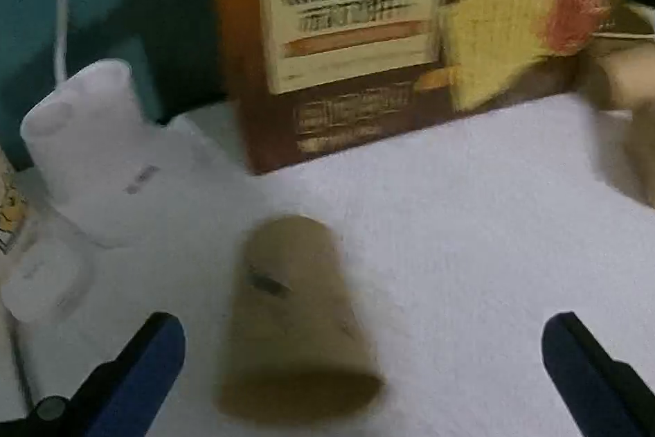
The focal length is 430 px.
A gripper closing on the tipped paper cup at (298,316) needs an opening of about 5cm.
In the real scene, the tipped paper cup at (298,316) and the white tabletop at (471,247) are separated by 15cm, point to point.
